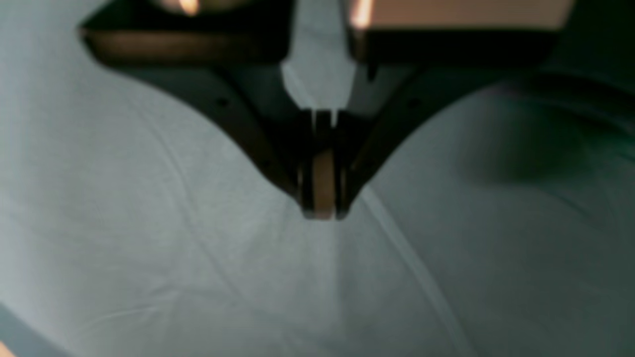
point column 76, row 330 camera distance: 27.5 centimeters
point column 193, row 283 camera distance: 24.1 centimeters
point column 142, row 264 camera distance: 24.5 centimeters
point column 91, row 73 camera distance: 21.7 centimeters
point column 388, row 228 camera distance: 20.5 centimeters
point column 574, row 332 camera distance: 20.2 centimeters
